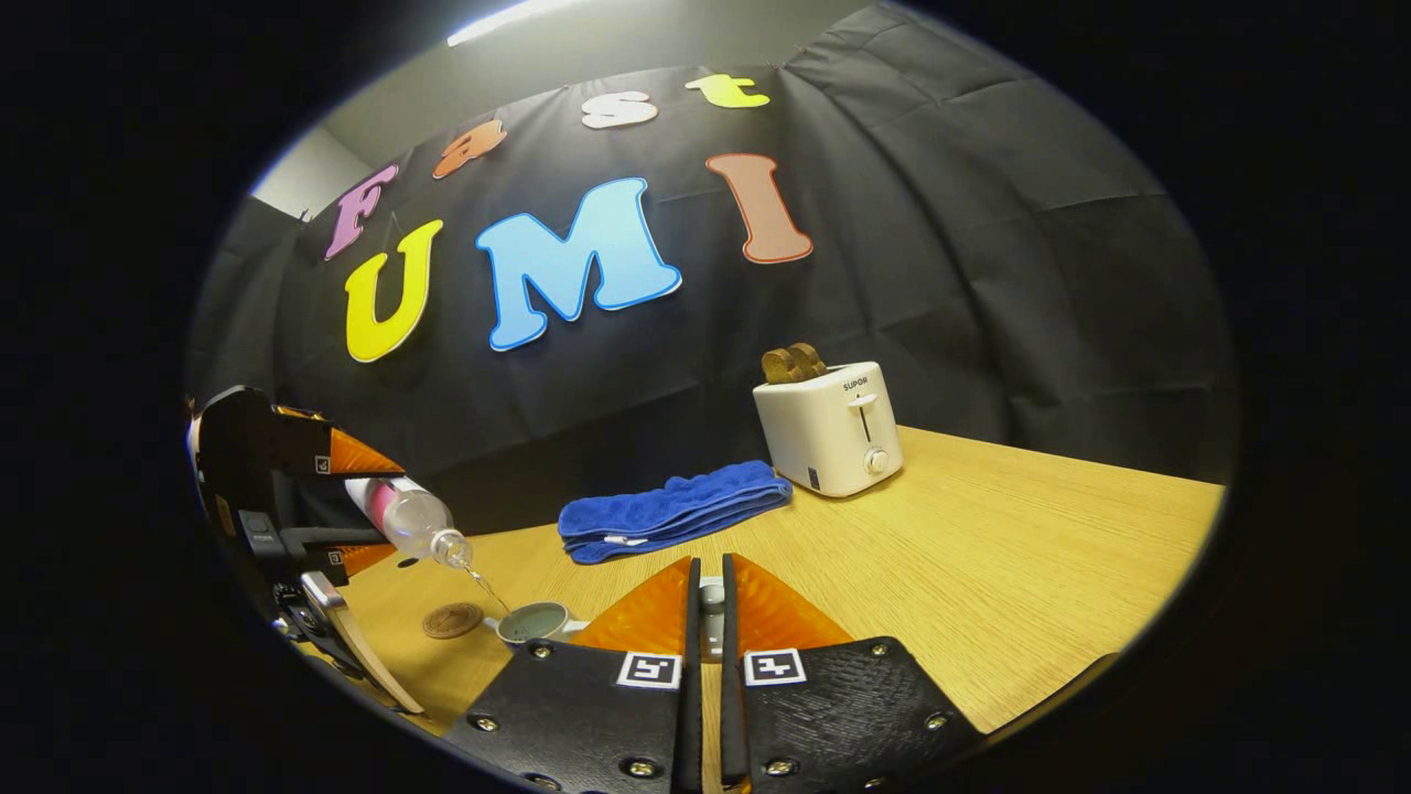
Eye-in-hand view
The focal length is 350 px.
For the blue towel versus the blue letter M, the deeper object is the blue letter M.
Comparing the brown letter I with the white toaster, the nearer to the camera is the white toaster.
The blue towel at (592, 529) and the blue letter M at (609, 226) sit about 0.607 metres from each other.
